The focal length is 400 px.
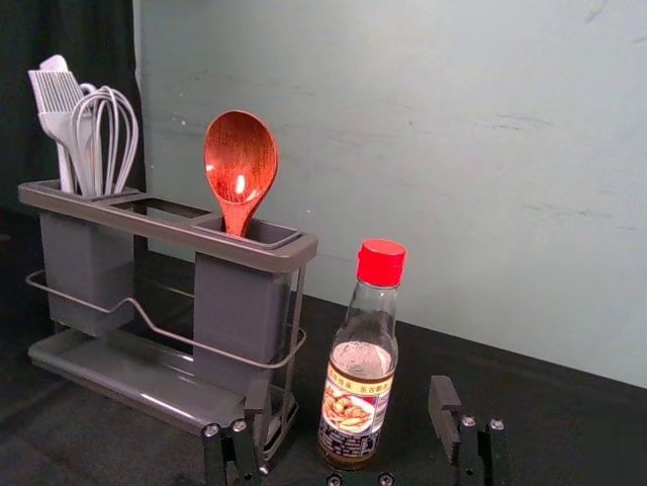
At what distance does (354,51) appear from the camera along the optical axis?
74.1 centimetres

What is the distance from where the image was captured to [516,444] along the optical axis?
1.121 ft

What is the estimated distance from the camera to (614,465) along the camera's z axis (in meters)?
0.336

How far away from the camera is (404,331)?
0.502m

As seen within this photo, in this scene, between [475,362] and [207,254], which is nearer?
[207,254]

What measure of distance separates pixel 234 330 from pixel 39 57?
31.84 inches

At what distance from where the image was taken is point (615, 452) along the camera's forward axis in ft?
1.149

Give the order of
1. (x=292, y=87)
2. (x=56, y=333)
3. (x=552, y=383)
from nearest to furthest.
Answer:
(x=56, y=333)
(x=552, y=383)
(x=292, y=87)

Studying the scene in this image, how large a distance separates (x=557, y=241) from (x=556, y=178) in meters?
0.113

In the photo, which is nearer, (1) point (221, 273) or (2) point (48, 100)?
(1) point (221, 273)

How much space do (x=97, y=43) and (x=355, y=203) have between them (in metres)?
0.633

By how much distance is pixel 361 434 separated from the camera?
27.0 centimetres

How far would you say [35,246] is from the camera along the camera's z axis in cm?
60.1

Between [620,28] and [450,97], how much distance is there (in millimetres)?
258

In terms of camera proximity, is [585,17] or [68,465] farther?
[585,17]

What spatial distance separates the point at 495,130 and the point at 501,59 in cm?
11.6

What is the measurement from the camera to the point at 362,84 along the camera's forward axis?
75.3cm

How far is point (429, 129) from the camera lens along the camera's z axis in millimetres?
735

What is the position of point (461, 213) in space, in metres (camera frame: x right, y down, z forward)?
(0.264, -0.059, 0.755)

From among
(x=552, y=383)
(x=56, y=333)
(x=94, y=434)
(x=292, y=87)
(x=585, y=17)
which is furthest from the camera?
(x=292, y=87)

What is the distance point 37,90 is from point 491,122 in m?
0.658

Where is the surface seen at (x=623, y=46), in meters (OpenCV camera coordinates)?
(0.461, -0.304, 0.607)

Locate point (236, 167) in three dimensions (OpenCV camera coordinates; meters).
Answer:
(-0.065, -0.058, 0.300)
